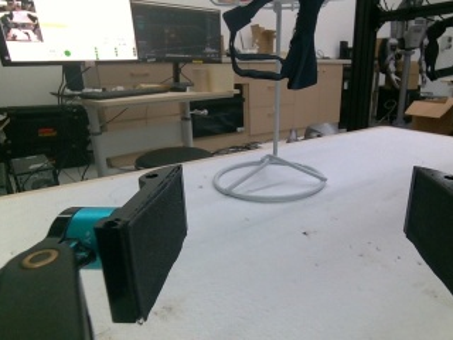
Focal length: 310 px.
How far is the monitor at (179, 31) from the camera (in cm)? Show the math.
Actual size ≈ 52.1 cm
Opposite edges: (134, 30), (220, 32)
Size in pixels = √((220 − 134)² + (32 − 30)²) = 86 px
Distance from the camera = focal length × actual size ÷ size in pixels = 310 × 52.1 ÷ 86 = 187.8 cm
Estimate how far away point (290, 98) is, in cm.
331.4
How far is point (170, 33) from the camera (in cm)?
180.5
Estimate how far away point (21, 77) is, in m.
2.450
